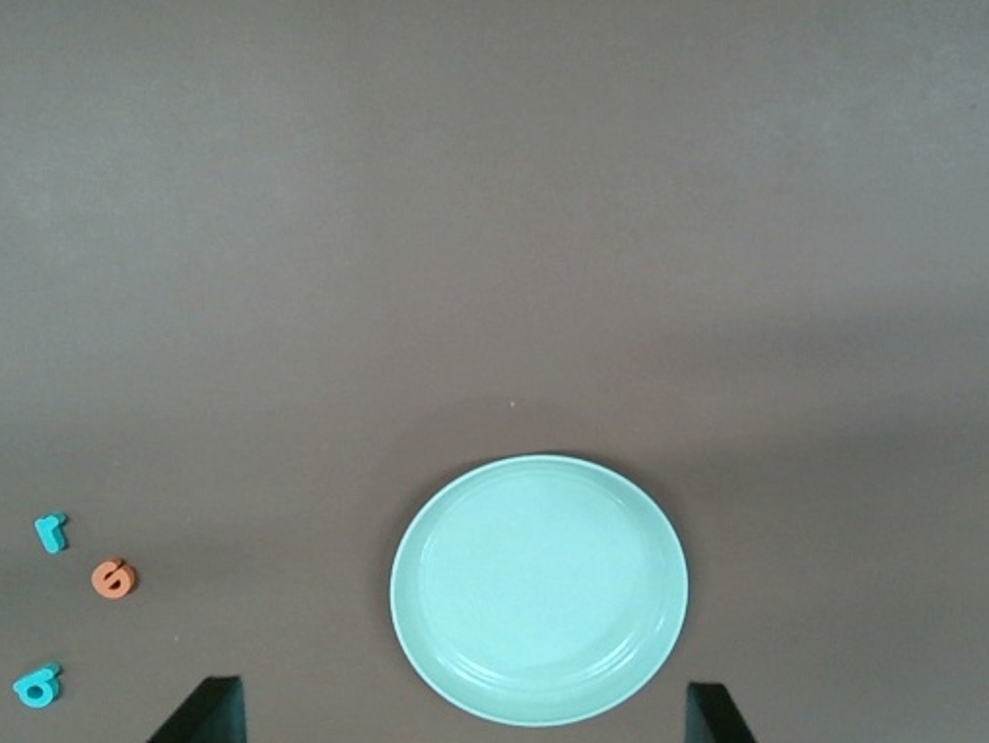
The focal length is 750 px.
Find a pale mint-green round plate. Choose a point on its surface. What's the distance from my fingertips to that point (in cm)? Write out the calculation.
Where the fingertips would meet: pixel (472, 699), depth ≈ 16.4 cm
Pale mint-green round plate: pixel (541, 582), depth ≈ 51.9 cm
Forward = object depth − fingertip depth = 51.9 − 16.4 = 35.5 cm
Right of the fingertips ≈ 2.4 cm
Down from the fingertips ≈ 4.9 cm
Distance = √(forward² + right² + down²) = √(35.5² + 2.4² + 4.9²) = 35.9 cm
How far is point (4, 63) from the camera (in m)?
0.433
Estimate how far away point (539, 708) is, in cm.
52.8
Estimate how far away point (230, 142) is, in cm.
44.7
